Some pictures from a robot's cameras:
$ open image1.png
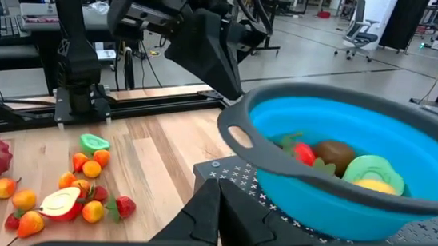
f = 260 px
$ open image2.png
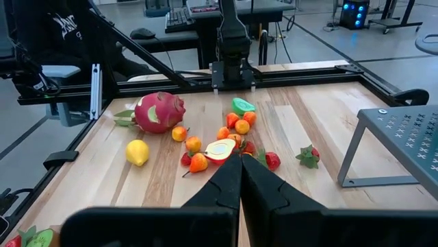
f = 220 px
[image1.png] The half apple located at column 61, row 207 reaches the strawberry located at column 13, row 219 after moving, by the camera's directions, 61 millimetres to the left, 14 millimetres down and 12 millimetres back.
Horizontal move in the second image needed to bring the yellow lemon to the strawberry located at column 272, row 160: right.
